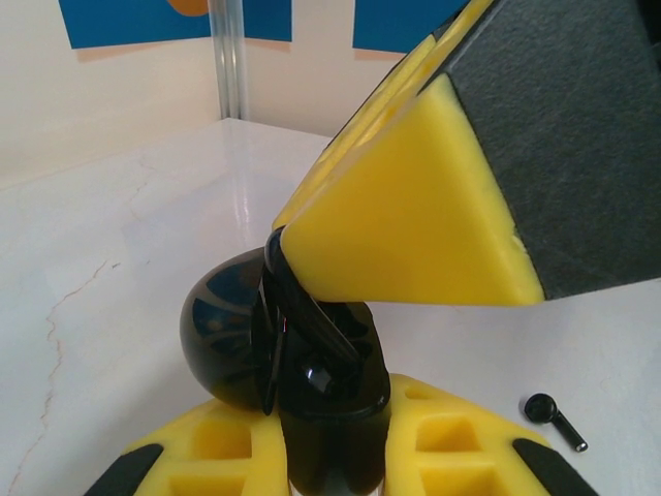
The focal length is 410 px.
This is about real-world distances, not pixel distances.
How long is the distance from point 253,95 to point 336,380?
755 millimetres

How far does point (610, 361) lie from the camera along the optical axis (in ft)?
0.855

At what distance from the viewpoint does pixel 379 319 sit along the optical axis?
0.944 ft

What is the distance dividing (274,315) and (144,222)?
14.01 inches

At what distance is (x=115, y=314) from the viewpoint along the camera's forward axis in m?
0.281

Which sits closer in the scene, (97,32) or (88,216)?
(88,216)

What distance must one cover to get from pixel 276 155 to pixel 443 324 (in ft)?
1.207

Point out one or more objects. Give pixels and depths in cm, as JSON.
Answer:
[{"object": "black earbud", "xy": [315, 335], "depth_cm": 7.5}, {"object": "open black charging case", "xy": [222, 326], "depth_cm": 6.6}, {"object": "table", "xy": [125, 238], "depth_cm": 36.6}]

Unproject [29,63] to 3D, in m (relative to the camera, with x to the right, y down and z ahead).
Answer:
(-0.346, -0.211, 0.461)

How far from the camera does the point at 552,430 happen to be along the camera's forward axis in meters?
0.217

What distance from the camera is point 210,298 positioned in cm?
7.2

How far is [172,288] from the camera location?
1.010 ft

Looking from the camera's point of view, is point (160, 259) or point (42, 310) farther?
point (160, 259)

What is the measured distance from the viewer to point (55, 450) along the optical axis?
197mm

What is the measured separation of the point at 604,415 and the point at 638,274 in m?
0.216

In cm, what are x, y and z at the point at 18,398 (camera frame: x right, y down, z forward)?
(-17.2, 8.3, 22.1)

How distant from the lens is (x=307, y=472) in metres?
0.071

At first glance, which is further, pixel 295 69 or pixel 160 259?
pixel 295 69
